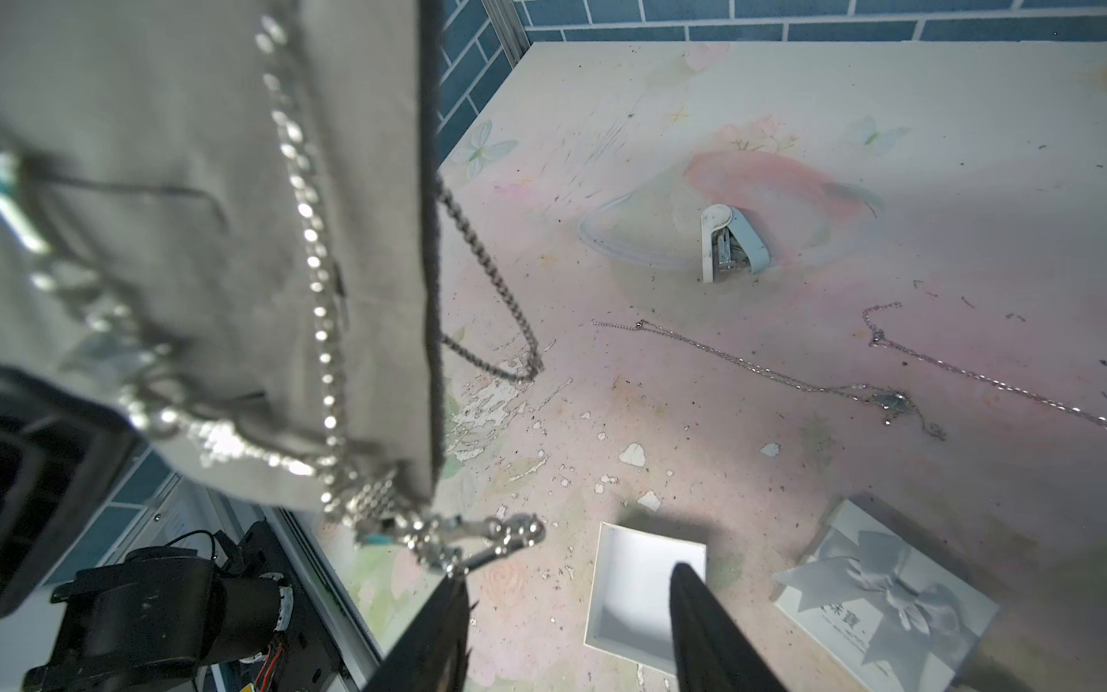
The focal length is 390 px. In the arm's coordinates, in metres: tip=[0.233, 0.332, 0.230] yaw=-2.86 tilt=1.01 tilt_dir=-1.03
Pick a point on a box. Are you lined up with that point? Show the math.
Box: at (647, 593)
Going straight down, the gripper lands at: (677, 585)
Gap right in the image ≈ -0.021 m
Gap up in the image ≈ -0.005 m
Image right, in the arm's axes = (cos(yaw), sin(yaw)) = (cos(-2.86), sin(-2.86)) = (-0.961, -0.278)
Image up, in the arm's axes = (-sin(yaw), cos(yaw)) = (0.278, -0.961)
Move = gap right × image right + gap up × image up = -0.021 × (-0.961, -0.278) + (-0.005) × (0.278, -0.961) = (0.019, 0.011) m
Goal = tip + move = (0.233, 0.332) + (0.019, 0.011) = (0.252, 0.343) m
Distance to move = √(0.019² + 0.011²) = 0.022 m
Lined up (within 0.02 m)? 0.022 ≥ 0.02, so no
